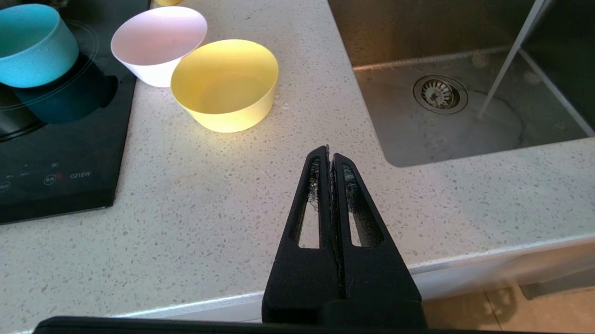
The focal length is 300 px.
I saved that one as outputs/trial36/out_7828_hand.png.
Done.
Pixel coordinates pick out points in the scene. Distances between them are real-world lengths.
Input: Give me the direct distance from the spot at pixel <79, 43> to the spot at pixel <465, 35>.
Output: 29.3 in
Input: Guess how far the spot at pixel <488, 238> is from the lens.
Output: 10.9 in
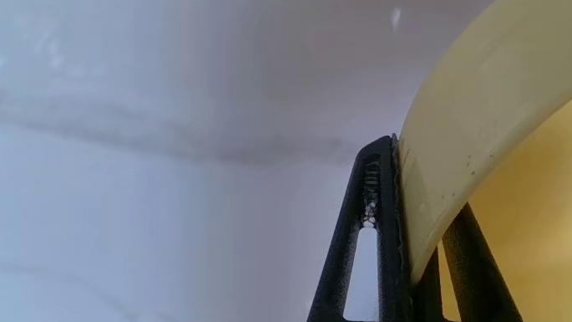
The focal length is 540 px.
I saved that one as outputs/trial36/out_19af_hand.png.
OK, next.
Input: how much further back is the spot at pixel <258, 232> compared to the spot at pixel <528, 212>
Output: 11.0 in
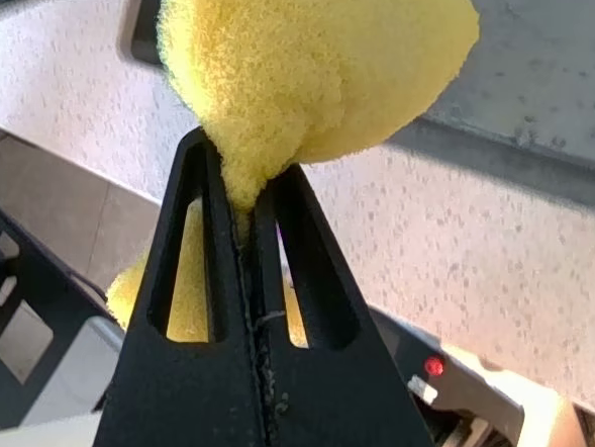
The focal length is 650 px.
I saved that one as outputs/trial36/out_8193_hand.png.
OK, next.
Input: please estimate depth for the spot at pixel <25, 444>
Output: 13.0 in
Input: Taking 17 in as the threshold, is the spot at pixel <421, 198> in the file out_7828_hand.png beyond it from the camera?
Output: no
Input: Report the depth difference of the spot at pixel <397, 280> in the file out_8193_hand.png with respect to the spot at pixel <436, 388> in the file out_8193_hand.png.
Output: -24.9 in
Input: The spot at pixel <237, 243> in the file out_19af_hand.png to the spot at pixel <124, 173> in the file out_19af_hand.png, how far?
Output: 4.2 in
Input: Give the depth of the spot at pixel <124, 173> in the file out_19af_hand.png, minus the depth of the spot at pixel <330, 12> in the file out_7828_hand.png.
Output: -3.1 in
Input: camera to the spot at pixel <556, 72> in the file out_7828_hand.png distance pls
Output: 25.4 in
